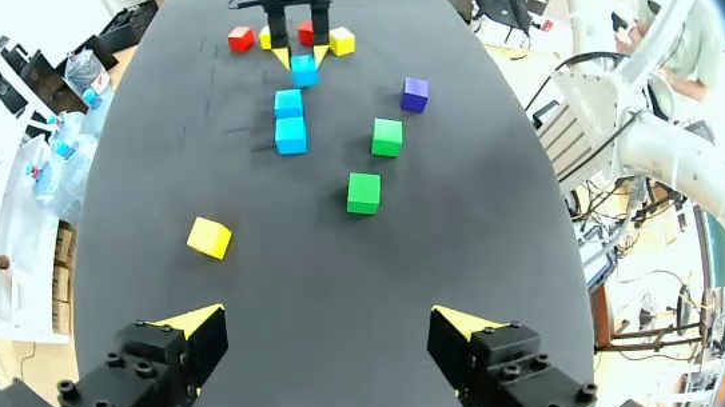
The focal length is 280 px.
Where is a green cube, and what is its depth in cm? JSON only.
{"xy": [362, 200], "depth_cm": 26.0}
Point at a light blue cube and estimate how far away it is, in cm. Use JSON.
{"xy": [289, 100], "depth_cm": 30.7}
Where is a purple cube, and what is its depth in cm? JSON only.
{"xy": [415, 91], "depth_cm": 30.8}
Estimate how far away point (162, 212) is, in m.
0.295
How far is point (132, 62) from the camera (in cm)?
42.2
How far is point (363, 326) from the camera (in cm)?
24.6
